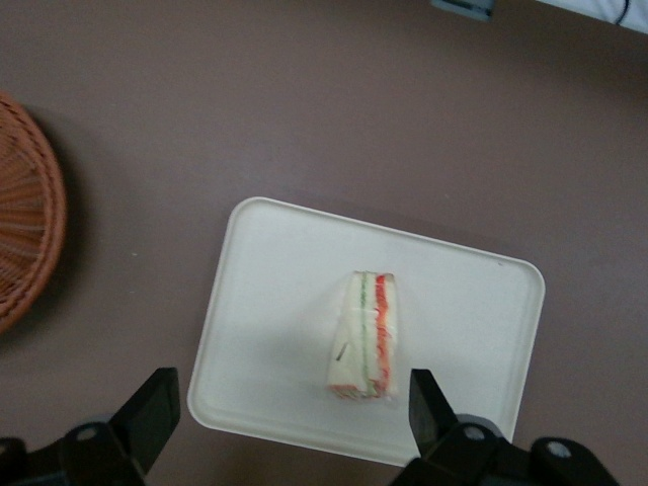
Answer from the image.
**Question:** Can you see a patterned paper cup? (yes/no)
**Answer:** No.

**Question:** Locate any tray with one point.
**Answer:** (272, 264)

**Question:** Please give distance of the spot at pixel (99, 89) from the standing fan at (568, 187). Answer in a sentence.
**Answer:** This image doesn't seem to have a standing fan in it.

